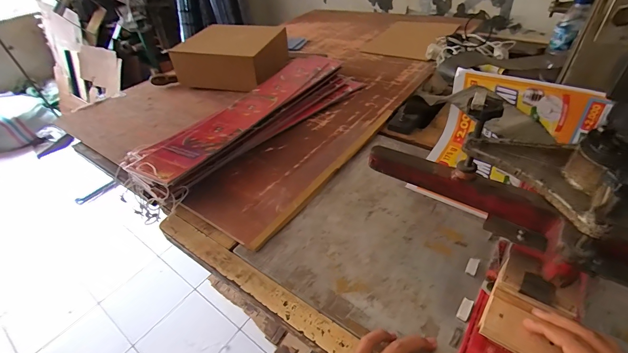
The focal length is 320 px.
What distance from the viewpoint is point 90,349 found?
139.8cm

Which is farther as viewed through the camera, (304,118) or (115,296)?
(115,296)

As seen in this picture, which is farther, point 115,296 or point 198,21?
point 198,21

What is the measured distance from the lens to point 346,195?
575 millimetres

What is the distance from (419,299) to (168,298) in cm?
140.6

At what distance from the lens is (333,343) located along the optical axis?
0.386 metres

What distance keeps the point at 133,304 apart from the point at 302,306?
1.413m

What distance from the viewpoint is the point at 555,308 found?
0.354 m

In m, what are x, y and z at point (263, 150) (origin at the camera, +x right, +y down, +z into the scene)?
(-0.110, -0.057, 0.684)

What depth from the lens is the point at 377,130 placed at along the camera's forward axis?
71.0cm

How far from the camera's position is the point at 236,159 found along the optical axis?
25.86 inches

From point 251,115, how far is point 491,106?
49.6 cm

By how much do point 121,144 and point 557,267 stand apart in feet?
2.797

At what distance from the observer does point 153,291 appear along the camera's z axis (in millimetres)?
1515

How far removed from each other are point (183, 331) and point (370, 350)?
4.171ft

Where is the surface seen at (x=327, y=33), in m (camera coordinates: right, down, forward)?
(0.058, -0.604, 1.335)

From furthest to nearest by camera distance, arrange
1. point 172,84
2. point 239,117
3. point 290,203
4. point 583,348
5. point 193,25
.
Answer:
1. point 193,25
2. point 172,84
3. point 239,117
4. point 290,203
5. point 583,348

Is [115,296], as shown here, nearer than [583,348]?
No

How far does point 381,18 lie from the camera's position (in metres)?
1.423

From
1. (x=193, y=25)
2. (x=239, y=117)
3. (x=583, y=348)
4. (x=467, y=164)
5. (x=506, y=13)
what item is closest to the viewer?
(x=583, y=348)

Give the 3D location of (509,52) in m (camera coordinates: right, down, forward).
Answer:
(0.568, -0.359, 0.916)

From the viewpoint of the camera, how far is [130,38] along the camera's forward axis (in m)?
2.350

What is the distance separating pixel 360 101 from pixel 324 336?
57.3 cm
